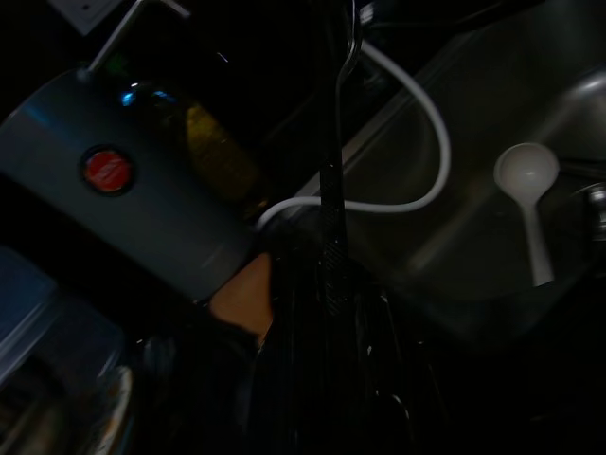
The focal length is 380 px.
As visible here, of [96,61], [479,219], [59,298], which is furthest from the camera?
[479,219]

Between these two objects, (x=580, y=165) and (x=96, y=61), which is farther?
(x=580, y=165)

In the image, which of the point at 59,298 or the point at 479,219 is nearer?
the point at 59,298

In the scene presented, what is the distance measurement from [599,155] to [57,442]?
66.7 centimetres

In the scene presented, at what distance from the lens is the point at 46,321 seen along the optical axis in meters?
0.41

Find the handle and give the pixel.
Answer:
(330, 218)

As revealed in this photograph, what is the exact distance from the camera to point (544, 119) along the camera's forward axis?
570 mm

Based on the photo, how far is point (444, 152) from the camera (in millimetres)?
525

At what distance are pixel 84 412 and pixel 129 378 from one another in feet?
0.18

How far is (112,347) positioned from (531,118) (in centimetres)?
66.9

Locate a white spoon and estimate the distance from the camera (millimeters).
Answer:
(528, 180), 522 millimeters

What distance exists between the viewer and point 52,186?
34.1cm

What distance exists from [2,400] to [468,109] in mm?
613

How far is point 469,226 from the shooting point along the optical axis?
54.3 centimetres

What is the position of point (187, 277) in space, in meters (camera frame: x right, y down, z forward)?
(-0.123, 0.050, 0.398)

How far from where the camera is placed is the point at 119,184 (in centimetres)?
34.9

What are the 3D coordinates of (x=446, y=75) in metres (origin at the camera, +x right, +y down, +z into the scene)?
(0.204, -0.221, 0.532)

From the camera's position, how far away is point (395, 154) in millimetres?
527

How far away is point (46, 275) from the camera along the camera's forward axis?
45.7 centimetres
